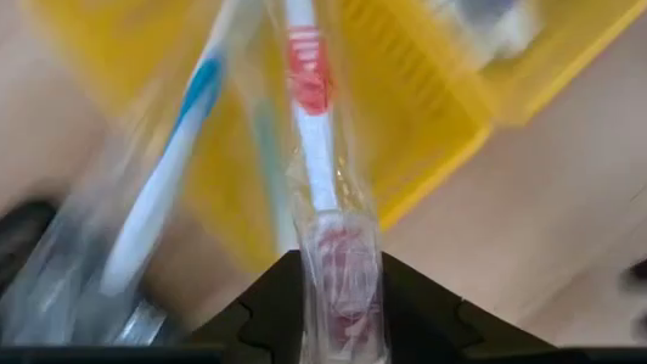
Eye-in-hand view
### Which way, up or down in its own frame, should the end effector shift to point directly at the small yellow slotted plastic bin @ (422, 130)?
up

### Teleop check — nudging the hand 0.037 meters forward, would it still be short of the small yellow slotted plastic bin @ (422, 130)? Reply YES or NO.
YES

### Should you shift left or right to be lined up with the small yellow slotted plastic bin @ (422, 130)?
right

